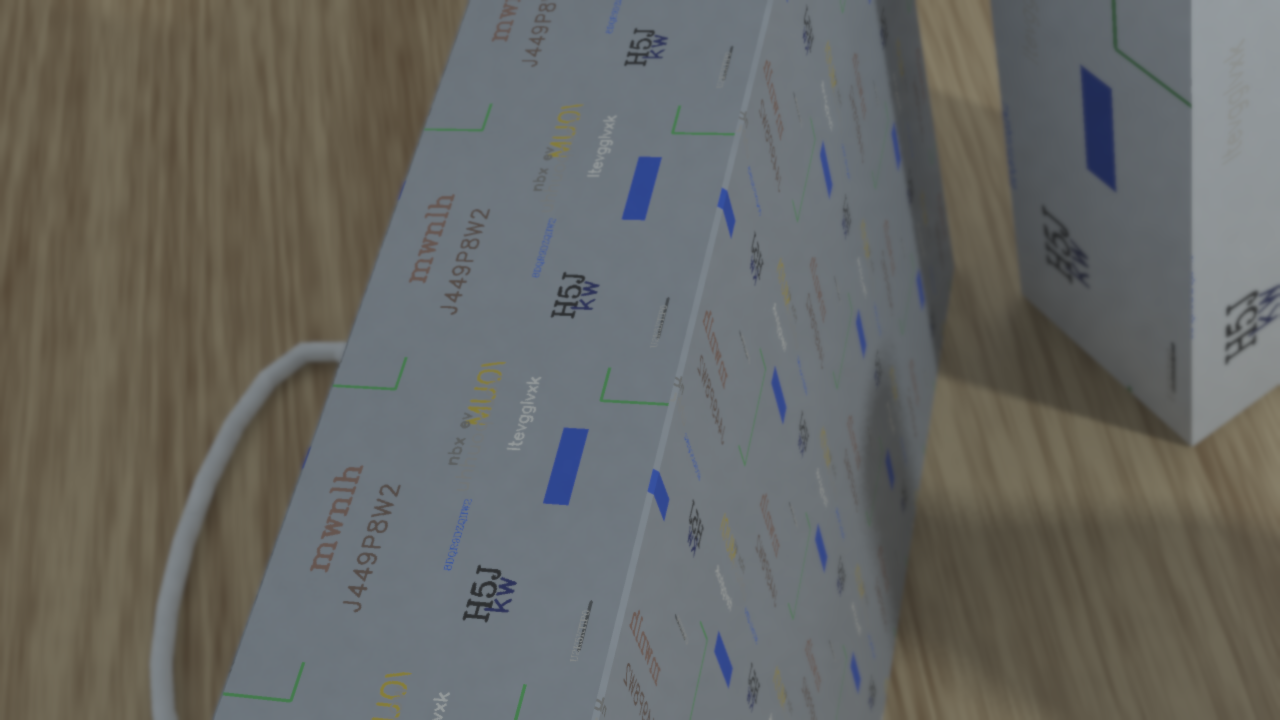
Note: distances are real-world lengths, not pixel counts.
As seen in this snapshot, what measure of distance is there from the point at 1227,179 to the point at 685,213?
0.17m

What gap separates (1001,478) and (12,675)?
278 mm

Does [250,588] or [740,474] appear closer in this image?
[740,474]

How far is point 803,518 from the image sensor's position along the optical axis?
408 millimetres

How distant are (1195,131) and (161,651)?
305 mm

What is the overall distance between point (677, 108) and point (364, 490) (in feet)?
0.29

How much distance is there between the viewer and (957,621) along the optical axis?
519mm

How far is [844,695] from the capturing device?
1.500 ft

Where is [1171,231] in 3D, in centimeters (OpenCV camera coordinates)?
(12.3, -3.0, 47.3)

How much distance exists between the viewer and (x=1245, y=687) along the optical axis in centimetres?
49.2

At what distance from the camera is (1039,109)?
496mm

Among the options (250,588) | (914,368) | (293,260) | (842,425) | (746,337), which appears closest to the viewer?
(746,337)

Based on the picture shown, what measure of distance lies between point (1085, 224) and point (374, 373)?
24.0cm

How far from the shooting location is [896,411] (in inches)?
19.85

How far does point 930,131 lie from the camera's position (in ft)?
1.75

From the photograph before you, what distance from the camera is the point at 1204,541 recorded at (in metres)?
0.52

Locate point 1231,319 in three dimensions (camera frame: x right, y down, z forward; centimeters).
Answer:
(14.5, -1.0, 50.1)

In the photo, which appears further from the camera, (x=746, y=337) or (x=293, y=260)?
(x=293, y=260)

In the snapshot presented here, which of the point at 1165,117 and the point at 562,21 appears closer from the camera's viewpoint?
the point at 562,21

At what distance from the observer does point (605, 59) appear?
14.27 inches

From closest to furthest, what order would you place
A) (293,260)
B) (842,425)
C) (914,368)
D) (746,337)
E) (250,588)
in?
(746,337) → (842,425) → (914,368) → (250,588) → (293,260)

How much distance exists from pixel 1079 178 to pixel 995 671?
4.85 inches

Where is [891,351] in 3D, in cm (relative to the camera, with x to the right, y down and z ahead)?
(6.1, -0.2, 49.4)
